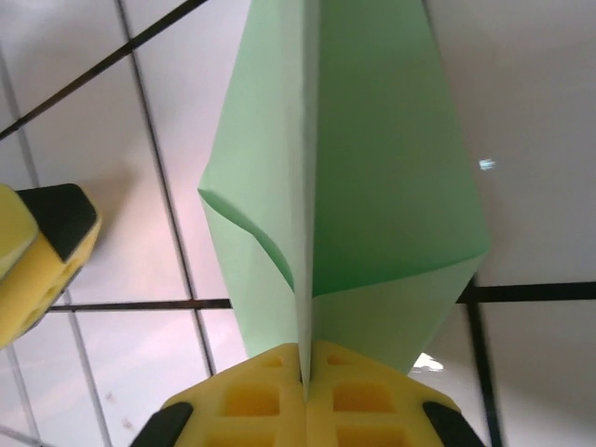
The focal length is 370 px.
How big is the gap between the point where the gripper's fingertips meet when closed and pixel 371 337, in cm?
1.8

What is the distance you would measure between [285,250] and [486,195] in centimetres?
5.6

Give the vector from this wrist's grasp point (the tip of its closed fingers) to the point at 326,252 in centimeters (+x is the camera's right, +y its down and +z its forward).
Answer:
(0.5, -2.8, 0.4)

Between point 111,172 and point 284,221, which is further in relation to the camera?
point 111,172

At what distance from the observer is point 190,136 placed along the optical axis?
0.128m

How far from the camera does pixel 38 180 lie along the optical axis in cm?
19.0

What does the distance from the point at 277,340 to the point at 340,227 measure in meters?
0.048

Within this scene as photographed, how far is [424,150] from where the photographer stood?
0.279 feet

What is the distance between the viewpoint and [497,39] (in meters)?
0.077

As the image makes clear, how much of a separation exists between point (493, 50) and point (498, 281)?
5.2 cm

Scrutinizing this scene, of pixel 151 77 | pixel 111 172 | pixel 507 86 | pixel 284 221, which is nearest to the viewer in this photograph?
pixel 507 86

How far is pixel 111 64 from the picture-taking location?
0.144 meters

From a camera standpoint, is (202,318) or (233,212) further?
(202,318)

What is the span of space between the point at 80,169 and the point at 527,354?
0.602 feet

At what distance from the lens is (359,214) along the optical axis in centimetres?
9.3

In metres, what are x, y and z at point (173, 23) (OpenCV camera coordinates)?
(-0.042, -0.068, 0.123)

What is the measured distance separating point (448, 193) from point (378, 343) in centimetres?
4.2

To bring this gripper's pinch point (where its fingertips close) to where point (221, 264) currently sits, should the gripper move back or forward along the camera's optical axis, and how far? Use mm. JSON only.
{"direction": "forward", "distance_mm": 37}

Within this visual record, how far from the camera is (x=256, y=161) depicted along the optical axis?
0.112m

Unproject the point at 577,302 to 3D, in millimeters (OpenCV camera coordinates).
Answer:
(61, 16, 79)

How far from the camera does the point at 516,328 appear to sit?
0.283 feet

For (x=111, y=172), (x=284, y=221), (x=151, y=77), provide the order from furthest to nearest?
(x=111, y=172), (x=151, y=77), (x=284, y=221)

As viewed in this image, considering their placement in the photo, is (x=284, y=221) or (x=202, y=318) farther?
(x=202, y=318)

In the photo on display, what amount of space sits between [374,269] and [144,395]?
0.143 metres

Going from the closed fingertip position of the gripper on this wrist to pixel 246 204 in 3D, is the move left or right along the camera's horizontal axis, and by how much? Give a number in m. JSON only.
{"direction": "left", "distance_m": 0.018}

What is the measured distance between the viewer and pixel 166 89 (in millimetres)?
130

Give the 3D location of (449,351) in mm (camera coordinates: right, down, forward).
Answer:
(40, 32, 96)
